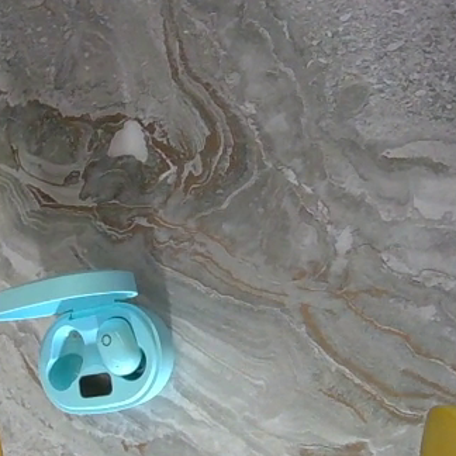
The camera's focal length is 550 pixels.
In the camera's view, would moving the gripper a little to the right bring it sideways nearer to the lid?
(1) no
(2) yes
1
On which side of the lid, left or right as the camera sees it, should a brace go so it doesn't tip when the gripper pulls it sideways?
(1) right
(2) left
1
